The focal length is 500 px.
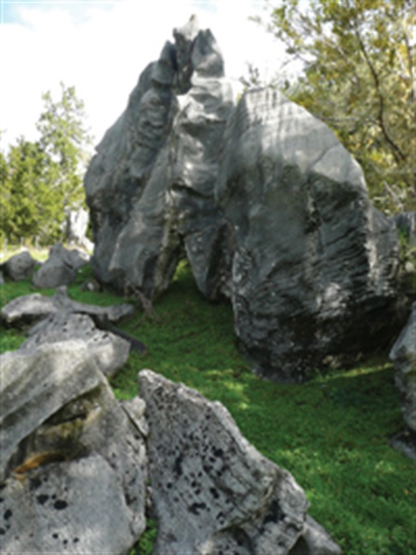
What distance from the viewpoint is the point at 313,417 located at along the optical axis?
7520mm

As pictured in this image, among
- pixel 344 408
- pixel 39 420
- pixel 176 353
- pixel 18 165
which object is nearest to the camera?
pixel 39 420

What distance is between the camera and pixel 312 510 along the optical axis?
17.5 feet

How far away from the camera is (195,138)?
516 inches

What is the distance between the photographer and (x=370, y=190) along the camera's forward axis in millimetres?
16781

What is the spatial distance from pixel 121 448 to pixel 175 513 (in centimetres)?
83

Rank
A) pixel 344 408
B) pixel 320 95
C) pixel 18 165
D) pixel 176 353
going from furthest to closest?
pixel 18 165 → pixel 320 95 → pixel 176 353 → pixel 344 408

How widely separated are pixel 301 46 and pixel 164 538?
16.4 metres

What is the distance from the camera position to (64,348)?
4.91 metres

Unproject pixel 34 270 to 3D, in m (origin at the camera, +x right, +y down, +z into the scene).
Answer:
(-6.24, -0.25, 18.14)

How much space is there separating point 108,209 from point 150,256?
3.14 meters

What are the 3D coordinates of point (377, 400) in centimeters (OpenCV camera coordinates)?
(263, 191, 783)

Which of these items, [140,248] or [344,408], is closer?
[344,408]

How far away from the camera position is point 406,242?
9883 mm

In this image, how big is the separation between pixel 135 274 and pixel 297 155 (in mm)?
6424

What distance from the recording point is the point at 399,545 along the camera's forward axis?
4887 millimetres

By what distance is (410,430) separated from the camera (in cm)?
661

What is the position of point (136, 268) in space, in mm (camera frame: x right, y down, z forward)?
(-1917, -232, 13539)

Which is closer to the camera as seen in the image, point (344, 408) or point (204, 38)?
point (344, 408)

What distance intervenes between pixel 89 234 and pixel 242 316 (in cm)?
2766

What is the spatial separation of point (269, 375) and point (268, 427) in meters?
2.03

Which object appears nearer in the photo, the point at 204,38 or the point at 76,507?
the point at 76,507

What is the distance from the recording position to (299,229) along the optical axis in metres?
8.73
